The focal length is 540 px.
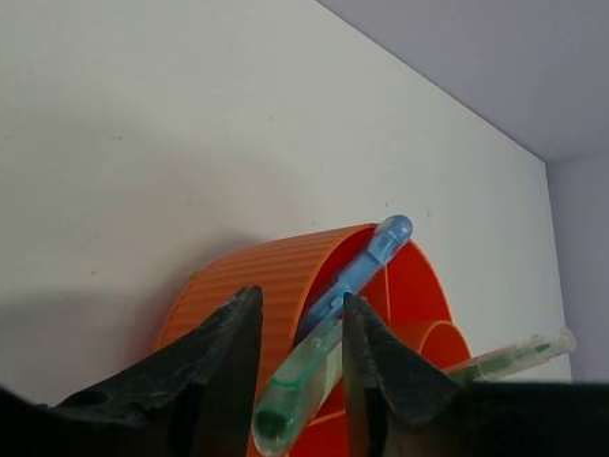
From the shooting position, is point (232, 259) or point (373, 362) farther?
point (232, 259)

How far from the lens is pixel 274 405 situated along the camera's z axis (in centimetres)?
12.5

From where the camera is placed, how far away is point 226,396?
0.103 metres

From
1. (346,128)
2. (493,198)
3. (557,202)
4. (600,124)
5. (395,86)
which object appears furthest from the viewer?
(557,202)

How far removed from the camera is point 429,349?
232 mm

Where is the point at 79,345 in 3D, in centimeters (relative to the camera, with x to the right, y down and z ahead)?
(-9.1, 4.8, 21.8)

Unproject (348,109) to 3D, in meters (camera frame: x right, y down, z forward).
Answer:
(0.034, -0.092, 0.420)

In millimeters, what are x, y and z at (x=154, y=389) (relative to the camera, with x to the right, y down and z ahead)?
(-22, 24, 79)

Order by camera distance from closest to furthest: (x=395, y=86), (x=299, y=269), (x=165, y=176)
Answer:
1. (x=299, y=269)
2. (x=165, y=176)
3. (x=395, y=86)

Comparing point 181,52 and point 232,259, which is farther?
point 181,52

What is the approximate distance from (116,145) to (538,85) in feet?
1.690

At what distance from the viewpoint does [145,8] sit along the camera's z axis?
27.3 cm

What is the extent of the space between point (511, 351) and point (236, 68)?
227 millimetres

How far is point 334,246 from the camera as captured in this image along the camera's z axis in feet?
0.673

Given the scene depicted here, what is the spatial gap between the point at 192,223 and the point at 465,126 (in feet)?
1.496

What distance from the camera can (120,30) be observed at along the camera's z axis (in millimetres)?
260

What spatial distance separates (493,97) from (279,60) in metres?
0.365

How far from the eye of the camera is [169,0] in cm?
28.8

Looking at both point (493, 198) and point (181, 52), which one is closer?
point (181, 52)

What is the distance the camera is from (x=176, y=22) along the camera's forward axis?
0.950ft

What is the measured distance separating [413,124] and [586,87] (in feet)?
0.844

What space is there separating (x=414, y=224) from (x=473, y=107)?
0.251 metres

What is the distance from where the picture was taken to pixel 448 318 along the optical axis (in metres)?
0.281
